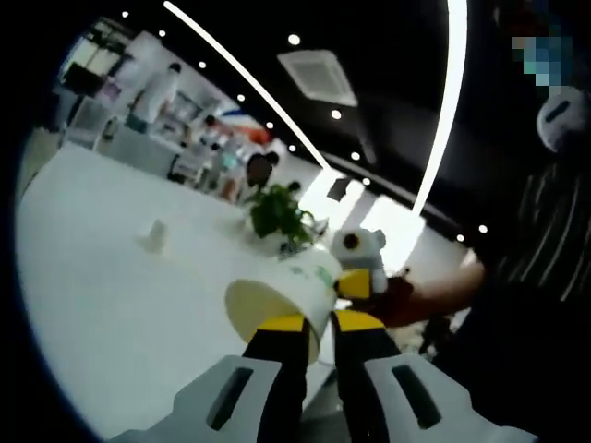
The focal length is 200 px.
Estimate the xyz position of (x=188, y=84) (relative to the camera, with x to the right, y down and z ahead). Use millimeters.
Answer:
(-2998, -3381, 2969)

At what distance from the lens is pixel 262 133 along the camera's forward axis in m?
5.465

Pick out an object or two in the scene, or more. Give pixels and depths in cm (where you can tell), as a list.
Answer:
- potted green plant (277, 217): 84.5 cm
- white table (102, 314)
- white paper cup (277, 300): 10.4 cm

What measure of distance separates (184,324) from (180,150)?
2878 millimetres

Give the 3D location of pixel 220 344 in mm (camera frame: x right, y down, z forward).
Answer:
(-172, 211, 278)

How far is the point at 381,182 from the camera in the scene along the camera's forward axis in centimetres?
485.3

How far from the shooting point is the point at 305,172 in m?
6.315

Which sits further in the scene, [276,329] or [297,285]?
[297,285]

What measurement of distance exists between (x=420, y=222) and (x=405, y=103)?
3844mm

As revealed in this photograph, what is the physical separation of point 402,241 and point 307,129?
4003 mm

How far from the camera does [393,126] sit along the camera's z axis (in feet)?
8.950

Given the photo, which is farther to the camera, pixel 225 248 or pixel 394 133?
pixel 394 133

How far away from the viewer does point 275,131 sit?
5706mm

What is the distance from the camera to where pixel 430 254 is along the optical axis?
15.974 ft

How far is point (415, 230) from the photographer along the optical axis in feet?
16.799

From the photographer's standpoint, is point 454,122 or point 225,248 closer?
point 225,248

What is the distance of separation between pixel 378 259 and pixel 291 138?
6.403 m

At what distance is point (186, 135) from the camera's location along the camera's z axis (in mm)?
3562
